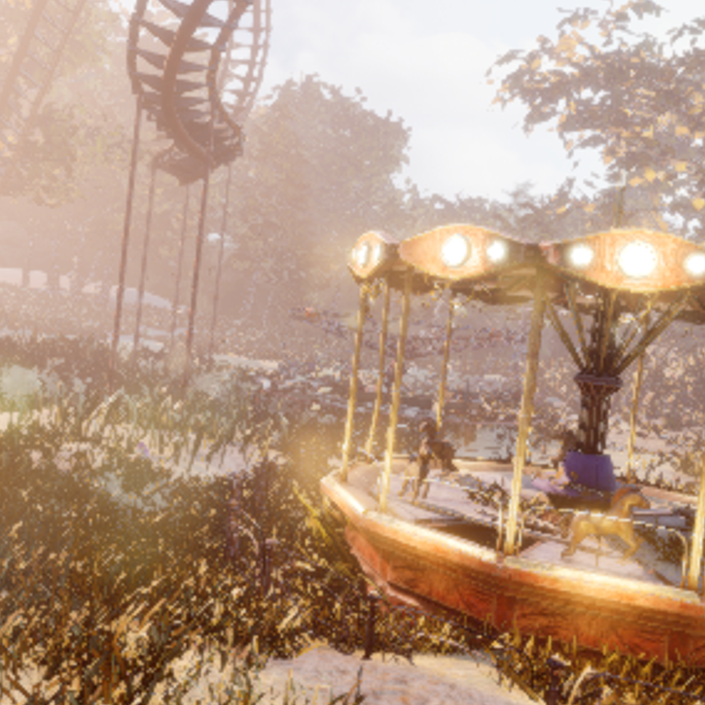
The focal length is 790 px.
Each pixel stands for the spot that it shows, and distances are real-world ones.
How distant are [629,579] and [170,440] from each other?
42.6 feet

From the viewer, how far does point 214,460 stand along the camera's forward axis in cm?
1951

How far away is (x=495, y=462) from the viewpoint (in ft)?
54.0

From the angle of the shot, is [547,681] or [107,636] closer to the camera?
[107,636]

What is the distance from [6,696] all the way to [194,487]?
11953 mm

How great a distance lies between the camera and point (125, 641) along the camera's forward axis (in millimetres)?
5954

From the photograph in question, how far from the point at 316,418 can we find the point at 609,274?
20265 mm

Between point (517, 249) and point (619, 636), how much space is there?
176 inches

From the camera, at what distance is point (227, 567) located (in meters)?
11.9

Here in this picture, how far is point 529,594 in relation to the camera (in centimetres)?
934

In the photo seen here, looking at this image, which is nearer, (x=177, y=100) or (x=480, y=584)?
(x=480, y=584)

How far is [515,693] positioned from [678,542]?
4.27m

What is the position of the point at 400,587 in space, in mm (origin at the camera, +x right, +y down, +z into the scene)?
(580, 3082, 10613)

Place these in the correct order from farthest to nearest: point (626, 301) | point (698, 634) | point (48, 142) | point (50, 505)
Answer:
1. point (48, 142)
2. point (626, 301)
3. point (50, 505)
4. point (698, 634)

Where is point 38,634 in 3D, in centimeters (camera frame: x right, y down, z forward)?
(-244, 218, 596)

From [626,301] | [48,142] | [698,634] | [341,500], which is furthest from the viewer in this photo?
[48,142]

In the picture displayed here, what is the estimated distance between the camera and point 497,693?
24.9 feet

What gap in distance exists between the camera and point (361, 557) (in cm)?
1189

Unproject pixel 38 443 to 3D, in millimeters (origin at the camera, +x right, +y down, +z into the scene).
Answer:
(-5879, 1686, 14284)

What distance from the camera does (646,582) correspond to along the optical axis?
9245mm

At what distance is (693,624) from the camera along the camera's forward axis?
8845mm

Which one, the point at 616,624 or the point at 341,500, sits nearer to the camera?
the point at 616,624

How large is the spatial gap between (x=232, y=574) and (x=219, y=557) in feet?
3.95
